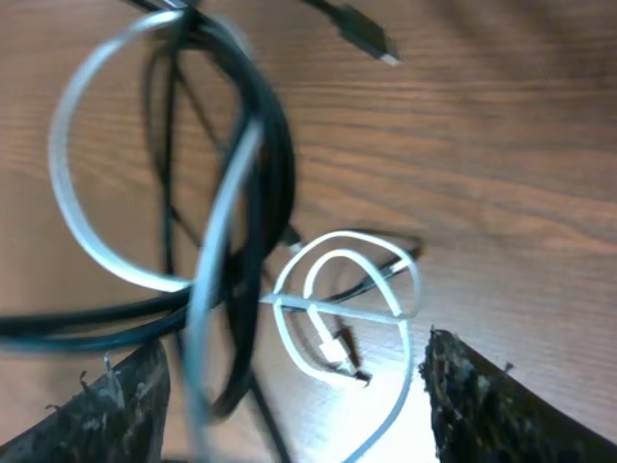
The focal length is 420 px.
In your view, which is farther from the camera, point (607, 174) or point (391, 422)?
point (391, 422)

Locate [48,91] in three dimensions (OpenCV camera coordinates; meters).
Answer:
(-0.294, -0.158, 0.452)

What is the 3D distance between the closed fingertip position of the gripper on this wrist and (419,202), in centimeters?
19.0

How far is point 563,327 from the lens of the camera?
0.226 metres

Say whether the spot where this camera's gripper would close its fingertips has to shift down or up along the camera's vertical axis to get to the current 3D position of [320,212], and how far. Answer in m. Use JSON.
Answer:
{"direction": "up", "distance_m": 0.047}

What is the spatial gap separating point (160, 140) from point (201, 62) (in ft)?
0.253

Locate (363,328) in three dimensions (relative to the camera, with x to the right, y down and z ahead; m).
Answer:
(0.035, 0.064, 0.276)

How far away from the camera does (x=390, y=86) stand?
0.274 m

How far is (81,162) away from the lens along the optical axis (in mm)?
418

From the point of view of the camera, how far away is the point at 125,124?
0.390m

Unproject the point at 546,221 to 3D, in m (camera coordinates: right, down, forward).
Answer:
(0.129, -0.005, 0.231)

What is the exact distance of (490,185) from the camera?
0.245 meters

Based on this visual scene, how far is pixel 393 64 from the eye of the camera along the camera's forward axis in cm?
27.3

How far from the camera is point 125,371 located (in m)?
0.076

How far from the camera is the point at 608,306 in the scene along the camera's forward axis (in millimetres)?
218

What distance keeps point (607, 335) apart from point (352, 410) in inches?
5.94

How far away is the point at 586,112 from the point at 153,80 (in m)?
0.334

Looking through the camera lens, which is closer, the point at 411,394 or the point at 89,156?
the point at 411,394

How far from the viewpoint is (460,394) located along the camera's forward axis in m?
0.075

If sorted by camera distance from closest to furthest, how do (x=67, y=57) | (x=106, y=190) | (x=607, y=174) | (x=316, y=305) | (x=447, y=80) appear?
(x=607, y=174)
(x=447, y=80)
(x=316, y=305)
(x=106, y=190)
(x=67, y=57)

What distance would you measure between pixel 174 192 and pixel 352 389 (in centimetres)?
21.6

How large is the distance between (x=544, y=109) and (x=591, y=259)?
0.084 meters

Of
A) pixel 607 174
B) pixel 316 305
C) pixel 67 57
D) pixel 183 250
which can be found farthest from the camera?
pixel 67 57

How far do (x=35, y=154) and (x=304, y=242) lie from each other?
0.361 metres

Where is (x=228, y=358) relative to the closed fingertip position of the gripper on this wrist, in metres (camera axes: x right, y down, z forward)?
(-0.058, 0.065, 0.231)

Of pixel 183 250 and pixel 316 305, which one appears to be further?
pixel 183 250

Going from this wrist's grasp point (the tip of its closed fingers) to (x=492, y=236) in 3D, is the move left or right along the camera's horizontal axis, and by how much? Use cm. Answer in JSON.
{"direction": "right", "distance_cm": 11.0}
